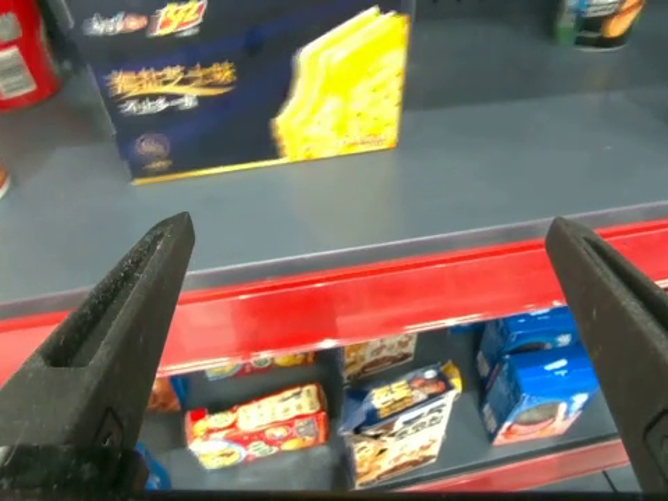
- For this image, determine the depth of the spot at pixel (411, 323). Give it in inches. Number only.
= 8.8
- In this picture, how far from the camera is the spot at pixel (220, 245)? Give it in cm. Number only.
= 21.5
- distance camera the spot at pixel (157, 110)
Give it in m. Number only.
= 0.226
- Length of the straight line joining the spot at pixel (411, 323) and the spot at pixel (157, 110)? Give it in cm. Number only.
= 16.3
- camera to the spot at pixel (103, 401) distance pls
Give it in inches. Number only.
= 3.0
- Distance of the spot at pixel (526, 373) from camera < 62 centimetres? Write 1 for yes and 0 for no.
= 1
